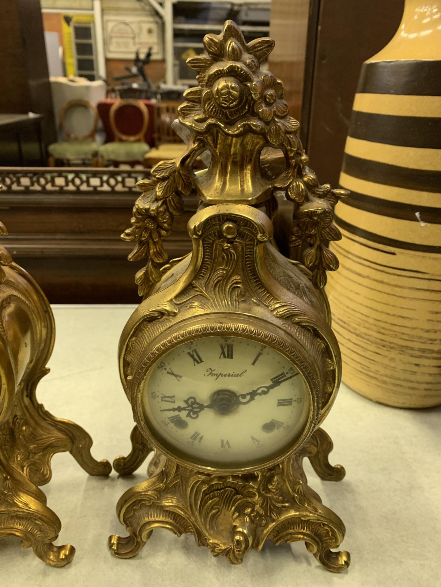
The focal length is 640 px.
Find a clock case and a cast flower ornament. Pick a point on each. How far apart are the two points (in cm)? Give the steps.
Clock case: pixel (232, 308), depth ≈ 38.4 cm
Cast flower ornament: pixel (235, 152), depth ≈ 38.1 cm
Gap in the image plane ≈ 9.4 cm
Depth gap = 38.4 - 38.1 = 0.3 cm
Straight-line distance = √(gap in the image plane² + depth gap²) = √(9.4² + 0.3²) = 9.4 cm
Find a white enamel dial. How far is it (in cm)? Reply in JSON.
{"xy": [226, 401], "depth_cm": 41.0}
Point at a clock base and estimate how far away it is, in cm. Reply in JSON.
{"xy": [232, 505], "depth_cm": 44.4}
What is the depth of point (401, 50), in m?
0.521
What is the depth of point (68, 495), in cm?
50.3
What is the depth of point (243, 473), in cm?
42.6
